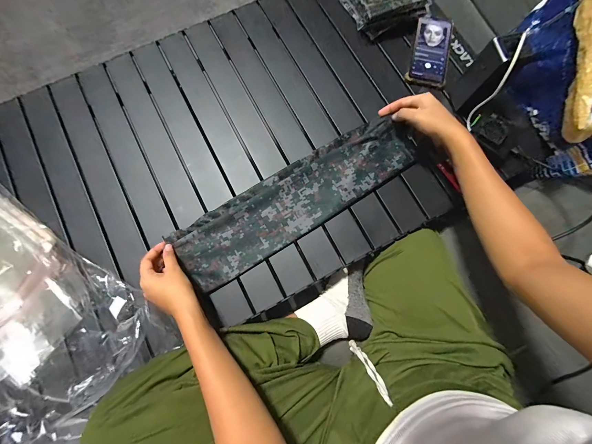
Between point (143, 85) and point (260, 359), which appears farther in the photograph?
point (143, 85)

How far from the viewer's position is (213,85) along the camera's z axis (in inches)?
21.53

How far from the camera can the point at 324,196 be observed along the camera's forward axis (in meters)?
0.48

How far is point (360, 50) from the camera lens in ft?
1.85

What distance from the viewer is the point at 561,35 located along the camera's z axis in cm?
43.3

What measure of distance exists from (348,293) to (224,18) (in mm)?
631

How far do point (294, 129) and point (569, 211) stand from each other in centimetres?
56.4

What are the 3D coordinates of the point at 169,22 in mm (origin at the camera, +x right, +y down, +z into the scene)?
(-522, -821, 1102)

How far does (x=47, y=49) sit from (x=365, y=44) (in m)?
1.35

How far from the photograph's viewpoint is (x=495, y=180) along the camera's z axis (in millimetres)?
388

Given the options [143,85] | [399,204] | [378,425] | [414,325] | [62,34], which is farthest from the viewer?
[62,34]

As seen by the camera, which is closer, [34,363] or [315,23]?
[34,363]

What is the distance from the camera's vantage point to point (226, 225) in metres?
0.47

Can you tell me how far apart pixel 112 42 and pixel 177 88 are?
895mm

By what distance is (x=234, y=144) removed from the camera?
51.7 centimetres

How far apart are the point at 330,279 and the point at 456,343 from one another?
8.74 inches

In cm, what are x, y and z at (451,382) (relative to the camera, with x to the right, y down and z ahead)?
(20.1, 20.8, 34.7)

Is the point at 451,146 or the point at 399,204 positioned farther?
the point at 399,204

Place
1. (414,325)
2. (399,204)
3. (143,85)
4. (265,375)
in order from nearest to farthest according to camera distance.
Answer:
(265,375)
(414,325)
(399,204)
(143,85)

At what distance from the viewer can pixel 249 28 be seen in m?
0.57

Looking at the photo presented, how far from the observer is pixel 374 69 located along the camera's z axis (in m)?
0.55

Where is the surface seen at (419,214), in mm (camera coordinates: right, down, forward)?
(226, -14, 490)

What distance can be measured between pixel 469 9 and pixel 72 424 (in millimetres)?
1404
